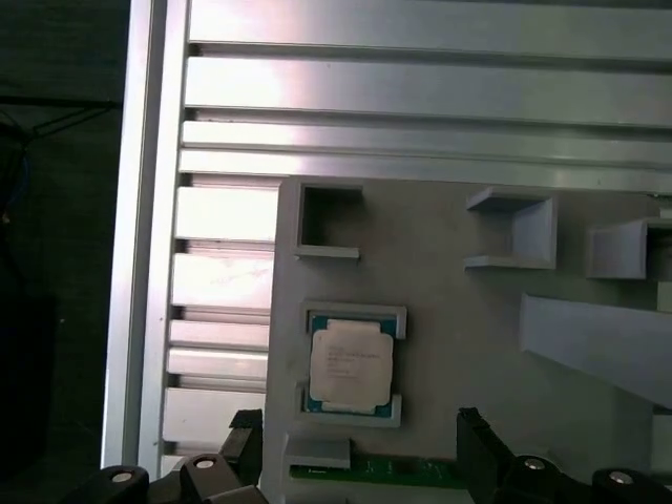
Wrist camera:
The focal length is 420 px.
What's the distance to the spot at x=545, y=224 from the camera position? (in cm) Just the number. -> 19.9
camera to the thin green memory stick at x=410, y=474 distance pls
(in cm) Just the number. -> 21.8
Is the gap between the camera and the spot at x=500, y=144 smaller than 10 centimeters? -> No
